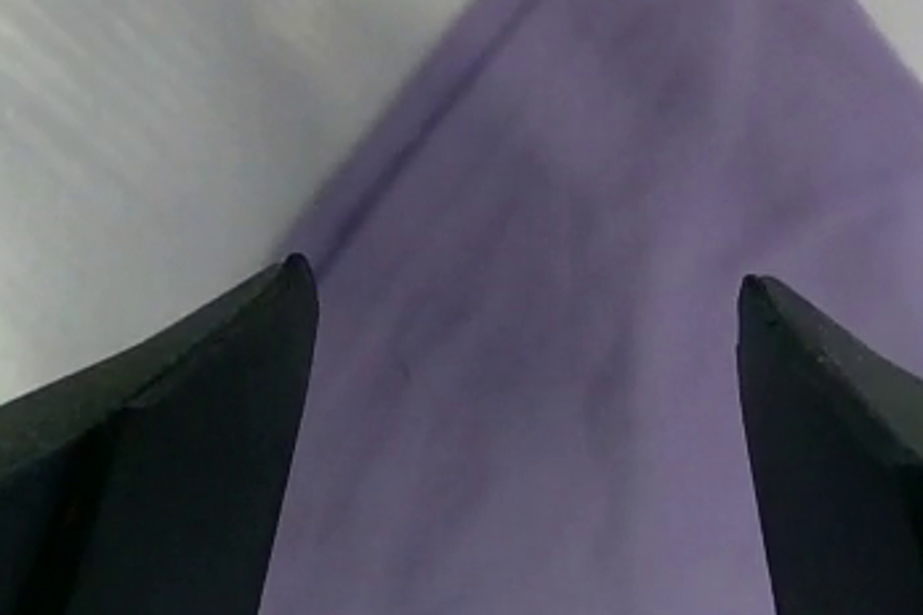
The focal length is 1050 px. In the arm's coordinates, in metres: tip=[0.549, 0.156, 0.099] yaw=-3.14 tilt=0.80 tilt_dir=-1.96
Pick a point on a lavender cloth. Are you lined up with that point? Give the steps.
Lavender cloth: at (520, 595)
Where the gripper would land if it went straight down: (396, 192)
Gap right in the picture ≈ 0.030 m
Gap up in the picture ≈ -0.103 m
Picture right, in the arm's axes = (cos(yaw), sin(yaw)) = (cos(-3.14), sin(-3.14)) = (-1.000, -0.002)
Picture up, in the arm's axes = (-sin(yaw), cos(yaw)) = (0.002, -1.000)
Move = gap right × picture right + gap up × picture up = 0.030 × (-1.000, -0.002) + (-0.103) × (0.002, -1.000) = (-0.030, 0.103) m
New position = tip + move = (0.549, 0.156) + (-0.030, 0.103) = (0.519, 0.259) m
Length of the move = √((-0.030)² + 0.103²) = 0.107 m
Lined up (within 0.02 m)? 0.107 ≥ 0.02, so no
